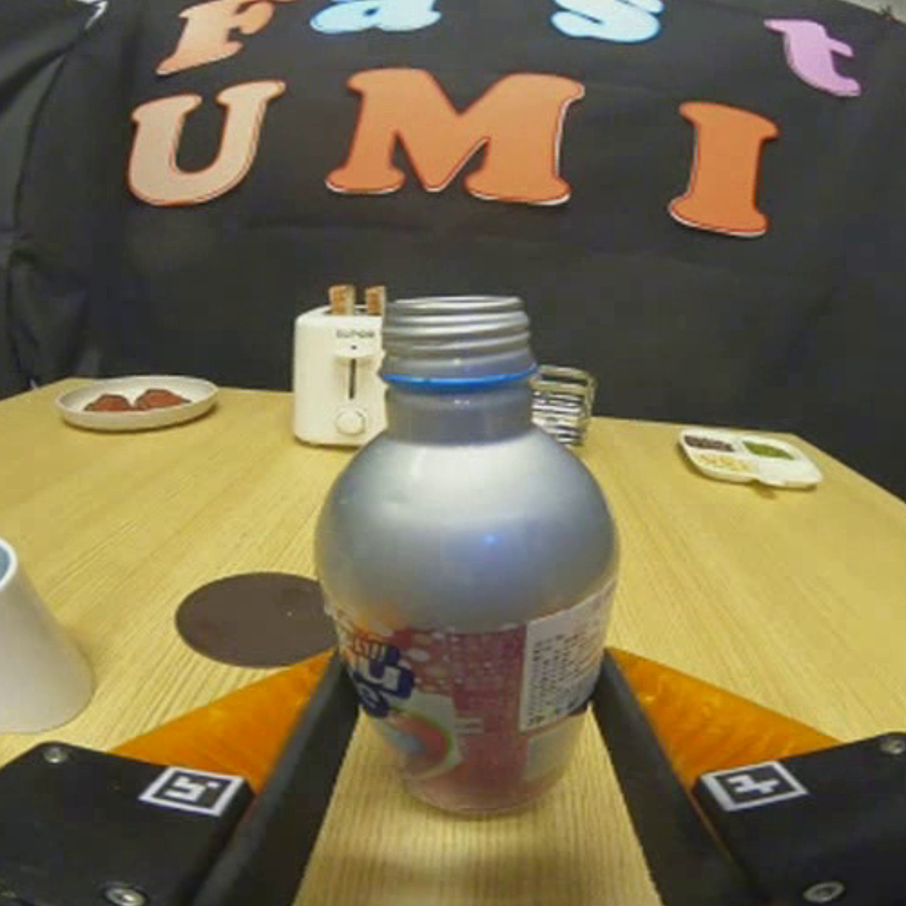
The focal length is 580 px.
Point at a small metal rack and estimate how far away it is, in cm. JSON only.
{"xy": [564, 404], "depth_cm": 63.3}
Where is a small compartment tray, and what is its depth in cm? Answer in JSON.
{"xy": [749, 459], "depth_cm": 61.2}
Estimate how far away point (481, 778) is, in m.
0.13
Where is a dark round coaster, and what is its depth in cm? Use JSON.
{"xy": [256, 618], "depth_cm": 30.0}
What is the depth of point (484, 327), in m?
0.10
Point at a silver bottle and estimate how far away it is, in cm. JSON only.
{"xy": [466, 540], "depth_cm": 10.3}
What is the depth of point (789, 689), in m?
0.25
